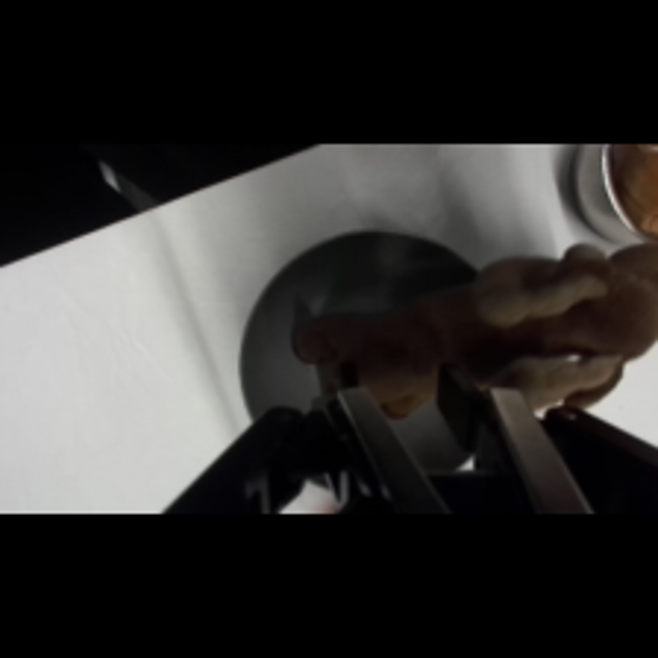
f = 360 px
Question: Report the depth value at the surface at (286, 353). Roughly is fine.
Answer: 26 centimeters.

Question: Work out how far the surface at (239, 201) is from the camera's viewpoint. Roughly is fine.
Answer: 28 centimeters.

Question: Measure how far the surface at (271, 259) and the surface at (588, 236) are from each other. Roughly is fine.
Answer: 25 centimeters.

Question: So how far away from us is the surface at (588, 236) in this picture? Roughly is fine.
Answer: 28 centimeters.

Question: Please report the distance between the lens and the surface at (95, 406). Roughly is fine.
Answer: 29 centimeters.

Question: How much distance separates the camera from the surface at (271, 259)? Roughly is fine.
Answer: 28 centimeters.

Question: what depth is the surface at (48, 315) at
Roughly is fine.
Answer: 28 centimeters.

Question: I'm wondering how far the surface at (239, 201) is from the surface at (95, 406). Roughly is fine.
Answer: 21 centimeters.

